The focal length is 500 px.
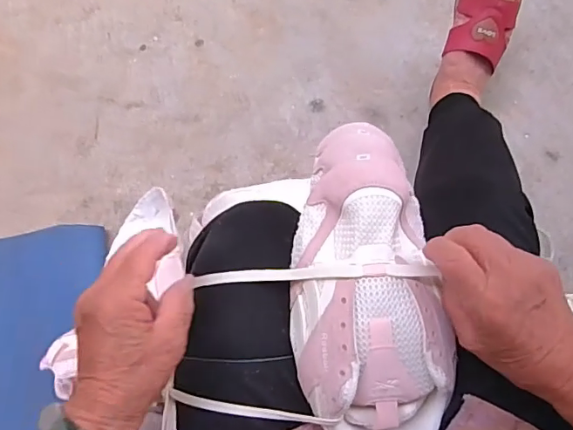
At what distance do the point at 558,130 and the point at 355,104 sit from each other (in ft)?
1.067

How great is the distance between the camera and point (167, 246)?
0.351 meters

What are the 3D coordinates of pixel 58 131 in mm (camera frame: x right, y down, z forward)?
(-378, -139, 871)

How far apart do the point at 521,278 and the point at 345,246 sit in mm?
119

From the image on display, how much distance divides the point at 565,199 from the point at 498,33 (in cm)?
27.5

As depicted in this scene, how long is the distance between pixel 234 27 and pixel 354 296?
64.0 cm

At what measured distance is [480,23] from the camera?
0.652 meters

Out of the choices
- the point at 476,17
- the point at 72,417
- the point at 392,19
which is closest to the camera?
the point at 72,417

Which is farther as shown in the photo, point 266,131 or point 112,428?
point 266,131

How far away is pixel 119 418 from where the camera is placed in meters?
0.294

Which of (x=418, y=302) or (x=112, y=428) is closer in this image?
(x=112, y=428)

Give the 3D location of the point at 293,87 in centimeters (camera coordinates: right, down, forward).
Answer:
(1.3, -21.1, 82.9)

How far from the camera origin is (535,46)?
2.556 ft

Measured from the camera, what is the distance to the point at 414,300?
1.116ft

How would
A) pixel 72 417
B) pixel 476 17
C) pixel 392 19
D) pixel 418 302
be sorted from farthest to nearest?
pixel 392 19, pixel 476 17, pixel 418 302, pixel 72 417

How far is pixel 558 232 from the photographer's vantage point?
72.9 centimetres

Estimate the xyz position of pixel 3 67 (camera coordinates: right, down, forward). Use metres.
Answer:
(-0.482, -0.251, 0.902)

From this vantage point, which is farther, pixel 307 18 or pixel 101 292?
pixel 307 18

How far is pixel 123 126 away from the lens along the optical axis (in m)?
0.853

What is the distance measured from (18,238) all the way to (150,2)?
0.453m

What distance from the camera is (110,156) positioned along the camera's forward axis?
2.800 feet

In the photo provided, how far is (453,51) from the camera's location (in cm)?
67.0

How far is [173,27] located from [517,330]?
768 mm
